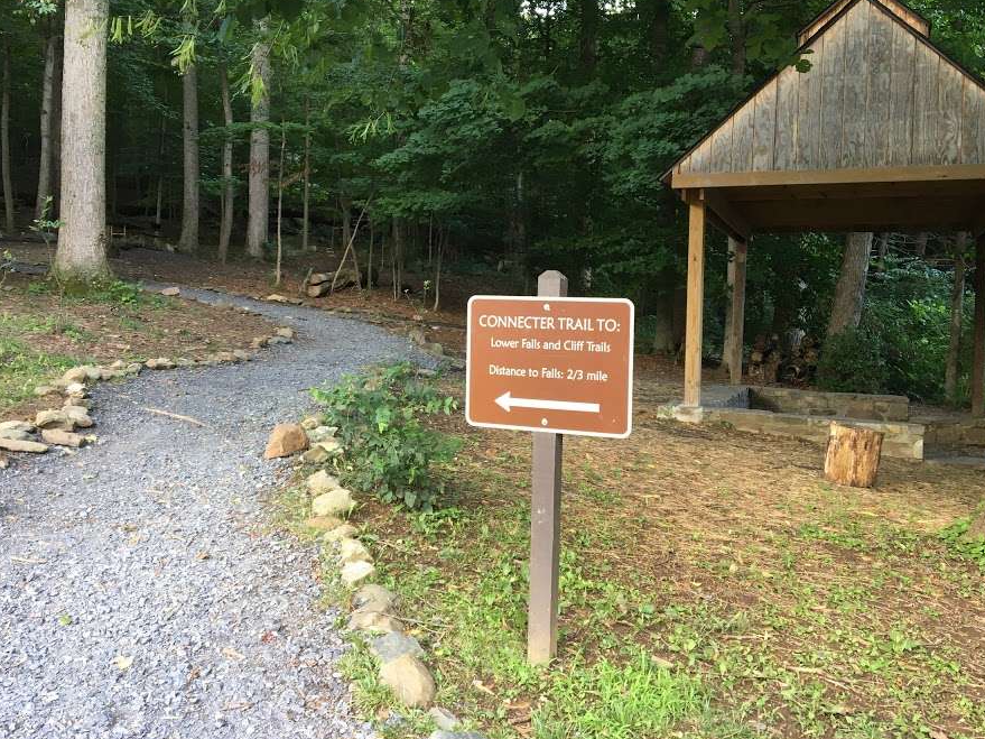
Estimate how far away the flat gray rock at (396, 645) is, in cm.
281.6
